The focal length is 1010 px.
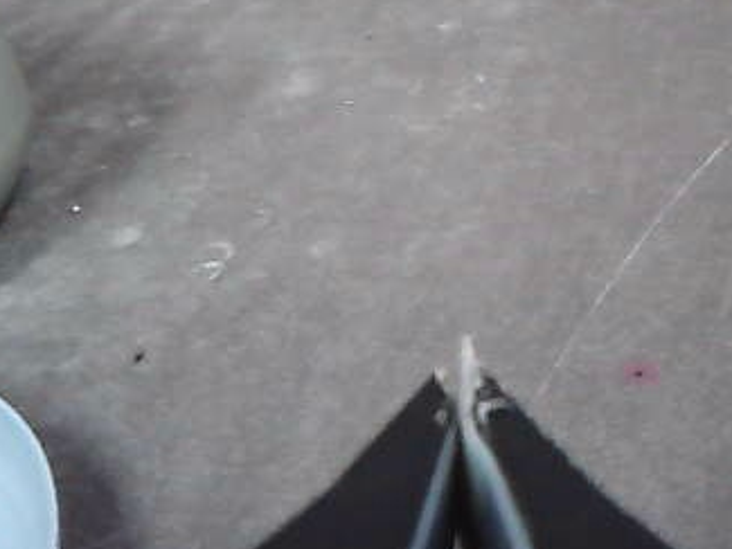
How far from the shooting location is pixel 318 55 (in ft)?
1.618

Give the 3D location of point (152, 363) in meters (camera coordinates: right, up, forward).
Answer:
(-0.067, -0.028, 0.331)

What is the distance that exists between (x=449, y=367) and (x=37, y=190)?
21.0cm

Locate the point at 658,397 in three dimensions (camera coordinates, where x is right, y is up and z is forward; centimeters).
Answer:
(8.2, -3.5, 28.3)

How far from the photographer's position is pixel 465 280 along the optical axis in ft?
1.109

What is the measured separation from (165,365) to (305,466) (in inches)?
2.67

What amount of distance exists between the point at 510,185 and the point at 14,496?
197mm

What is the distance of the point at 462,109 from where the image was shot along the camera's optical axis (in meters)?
0.431

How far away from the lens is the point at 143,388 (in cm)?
32.2

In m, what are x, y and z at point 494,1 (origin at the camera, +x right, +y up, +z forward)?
(0.066, 0.142, 0.515)

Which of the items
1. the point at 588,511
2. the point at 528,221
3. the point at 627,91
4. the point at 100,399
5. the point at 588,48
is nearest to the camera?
the point at 588,511

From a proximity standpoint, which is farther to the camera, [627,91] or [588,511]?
[627,91]

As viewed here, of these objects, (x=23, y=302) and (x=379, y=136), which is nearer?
(x=23, y=302)

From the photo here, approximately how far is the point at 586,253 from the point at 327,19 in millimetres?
246

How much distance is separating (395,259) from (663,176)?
4.16 inches

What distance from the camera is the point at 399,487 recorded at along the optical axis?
9.8 centimetres

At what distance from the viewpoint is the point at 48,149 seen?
455mm

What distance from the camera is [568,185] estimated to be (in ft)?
1.224

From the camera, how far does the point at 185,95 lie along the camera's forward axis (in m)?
0.480

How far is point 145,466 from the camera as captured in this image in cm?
29.7

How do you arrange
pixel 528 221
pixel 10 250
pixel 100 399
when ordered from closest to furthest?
pixel 100 399
pixel 528 221
pixel 10 250

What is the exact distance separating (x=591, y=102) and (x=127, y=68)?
0.235 meters

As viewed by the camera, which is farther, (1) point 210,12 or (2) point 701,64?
(1) point 210,12
